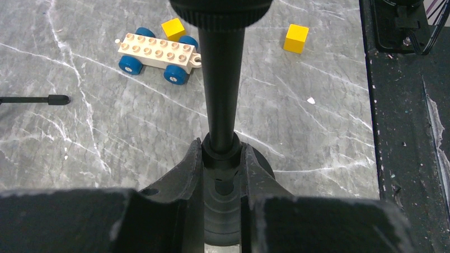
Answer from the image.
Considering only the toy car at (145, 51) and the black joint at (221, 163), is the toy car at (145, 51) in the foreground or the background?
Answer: The background.
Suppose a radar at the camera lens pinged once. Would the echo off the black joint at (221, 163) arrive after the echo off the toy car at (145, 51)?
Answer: No.
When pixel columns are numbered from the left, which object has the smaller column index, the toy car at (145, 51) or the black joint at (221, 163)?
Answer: The toy car.
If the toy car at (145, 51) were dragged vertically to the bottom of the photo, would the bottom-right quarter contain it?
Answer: No.
